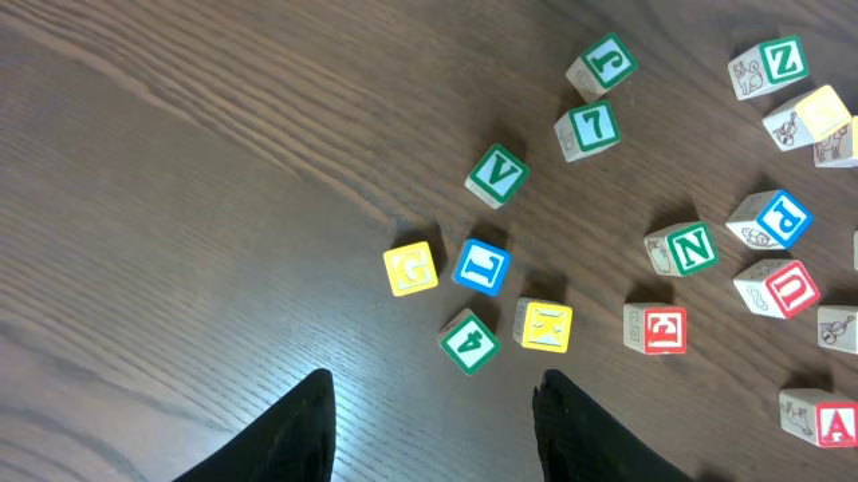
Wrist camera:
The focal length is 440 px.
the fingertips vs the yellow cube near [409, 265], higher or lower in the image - lower
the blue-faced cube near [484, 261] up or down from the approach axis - down
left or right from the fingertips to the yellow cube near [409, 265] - left
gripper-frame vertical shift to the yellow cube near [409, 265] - 2.6 in down
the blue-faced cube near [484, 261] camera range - 11.2 in
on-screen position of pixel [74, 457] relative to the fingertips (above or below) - below
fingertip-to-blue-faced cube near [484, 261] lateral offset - 1.4 in right
